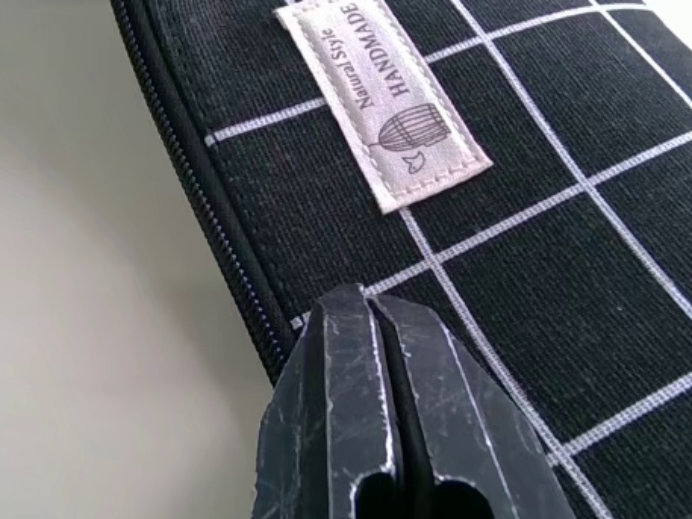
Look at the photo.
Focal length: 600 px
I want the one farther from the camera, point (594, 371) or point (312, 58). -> Point (312, 58).
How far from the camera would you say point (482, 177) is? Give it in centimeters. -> 11.5 cm.
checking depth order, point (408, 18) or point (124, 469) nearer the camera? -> Point (124, 469).
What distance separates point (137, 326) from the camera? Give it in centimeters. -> 11.6 cm.
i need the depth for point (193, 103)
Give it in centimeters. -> 11.1 cm.
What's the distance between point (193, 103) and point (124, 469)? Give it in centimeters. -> 6.7 cm.
